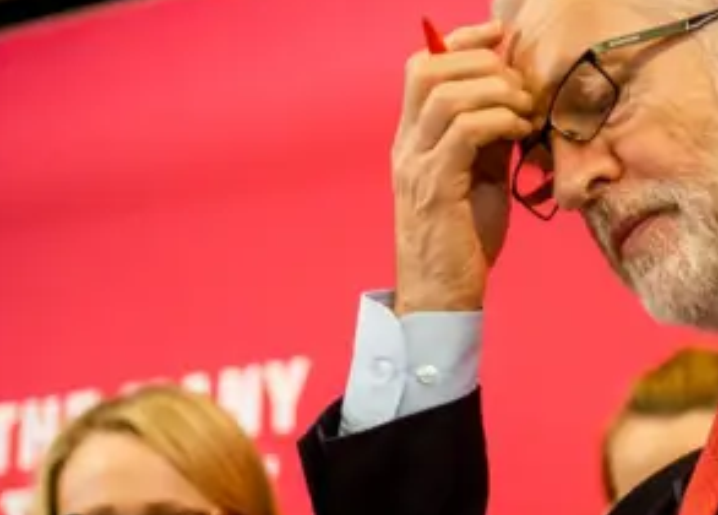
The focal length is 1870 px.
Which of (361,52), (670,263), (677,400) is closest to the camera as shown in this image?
(670,263)

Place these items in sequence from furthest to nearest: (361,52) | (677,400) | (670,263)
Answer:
(361,52), (677,400), (670,263)

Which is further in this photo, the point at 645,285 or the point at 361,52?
the point at 361,52

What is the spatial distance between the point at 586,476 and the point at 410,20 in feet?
2.64

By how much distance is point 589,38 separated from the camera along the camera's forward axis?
4.48 feet

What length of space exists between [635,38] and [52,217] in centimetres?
190

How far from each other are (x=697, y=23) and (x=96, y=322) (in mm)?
1770

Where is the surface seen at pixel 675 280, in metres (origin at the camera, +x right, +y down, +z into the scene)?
(0.22, 0.02, 1.30)

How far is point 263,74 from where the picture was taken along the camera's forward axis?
2.98 m

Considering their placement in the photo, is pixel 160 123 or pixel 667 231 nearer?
pixel 667 231

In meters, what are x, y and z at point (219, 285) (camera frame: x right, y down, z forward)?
(-0.21, 0.04, 2.86)

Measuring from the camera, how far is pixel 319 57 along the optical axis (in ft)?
9.66

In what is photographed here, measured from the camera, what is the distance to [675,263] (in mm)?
1298

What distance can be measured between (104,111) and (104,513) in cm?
106

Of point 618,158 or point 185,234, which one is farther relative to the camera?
point 185,234

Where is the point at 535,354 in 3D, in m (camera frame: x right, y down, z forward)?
(0.24, 0.13, 2.49)

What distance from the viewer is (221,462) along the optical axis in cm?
227

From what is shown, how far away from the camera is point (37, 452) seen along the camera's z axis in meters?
2.90

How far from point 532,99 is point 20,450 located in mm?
1700

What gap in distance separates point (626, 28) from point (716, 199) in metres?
0.15

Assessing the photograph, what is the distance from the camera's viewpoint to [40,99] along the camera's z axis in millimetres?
3217

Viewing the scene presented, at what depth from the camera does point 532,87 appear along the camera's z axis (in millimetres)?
1400

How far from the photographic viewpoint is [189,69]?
306 centimetres
